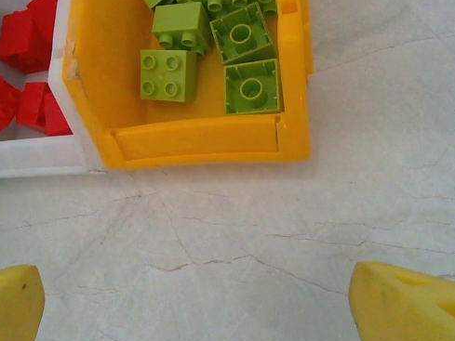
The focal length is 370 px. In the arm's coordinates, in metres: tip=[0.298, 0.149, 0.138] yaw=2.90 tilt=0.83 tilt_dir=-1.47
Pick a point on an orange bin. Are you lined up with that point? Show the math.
Orange bin: at (203, 144)
Spot straight below the gripper: (272, 270)
Offset right in the picture ≈ -0.025 m
Offset up in the picture ≈ 0.064 m
Picture right, in the arm's axes = (cos(yaw), sin(yaw)) = (cos(2.90), sin(2.90)) = (-0.971, 0.239)
Picture up, in the arm's axes = (-sin(yaw), cos(yaw)) = (-0.239, -0.971)
Move = offset right × picture right + offset up × picture up = -0.025 × (-0.971, 0.239) + 0.064 × (-0.239, -0.971) = (0.009, -0.068) m
Target = tip + move = (0.298, 0.149) + (0.009, -0.068) = (0.307, 0.081) m
Distance to move = √(0.009² + (-0.068)²) = 0.069 m
Lined up (within 0.02 m)? 0.069 ≥ 0.02, so no
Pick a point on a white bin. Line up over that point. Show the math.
White bin: at (12, 161)
Spot straight below the gripper: (272, 270)
Offset right in the picture ≈ -0.157 m
Offset up in the picture ≈ 0.068 m
Picture right, in the arm's axes = (cos(yaw), sin(yaw)) = (cos(2.90), sin(2.90)) = (-0.971, 0.239)
Picture up, in the arm's axes = (-sin(yaw), cos(yaw)) = (-0.239, -0.971)
Move = offset right × picture right + offset up × picture up = -0.157 × (-0.971, 0.239) + 0.068 × (-0.239, -0.971) = (0.136, -0.104) m
Target = tip + move = (0.298, 0.149) + (0.136, -0.104) = (0.434, 0.045) m
Distance to move = √(0.136² + (-0.104)²) = 0.171 m
Lined up already (within 0.02 m)? 0.171 ≥ 0.02, so no
